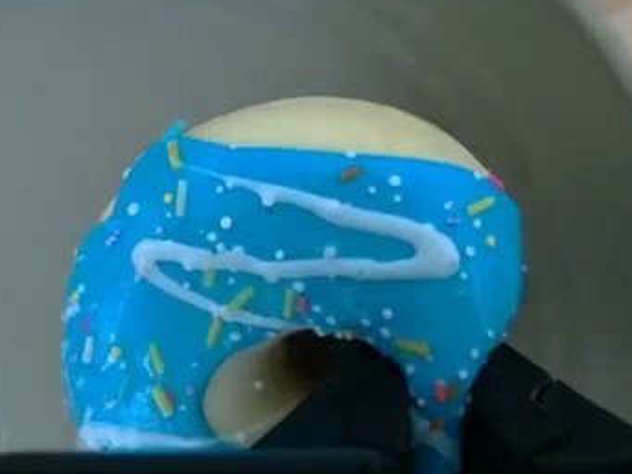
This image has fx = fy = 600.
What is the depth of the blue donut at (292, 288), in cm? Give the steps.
True span ≈ 6.0 cm
Opposite edges: (73, 269), (479, 368)
Span in the image = √((479 − 73)² + (368 − 269)²) = 418 px
Depth = focal length × true span ÷ span in the image = 600 × 6.0 ÷ 418 = 8.6 cm
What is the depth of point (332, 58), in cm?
10.6
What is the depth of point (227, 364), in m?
0.085
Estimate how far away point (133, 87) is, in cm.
10.7
